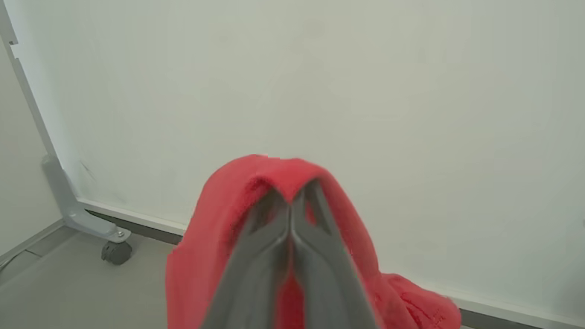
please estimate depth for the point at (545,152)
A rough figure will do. 0.44 m.
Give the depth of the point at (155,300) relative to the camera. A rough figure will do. 0.74 m.
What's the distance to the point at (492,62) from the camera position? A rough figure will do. 0.43 m.
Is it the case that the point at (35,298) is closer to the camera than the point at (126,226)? Yes.
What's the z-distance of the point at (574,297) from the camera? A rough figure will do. 0.51 m.
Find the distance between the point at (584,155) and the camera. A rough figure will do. 0.42 m.
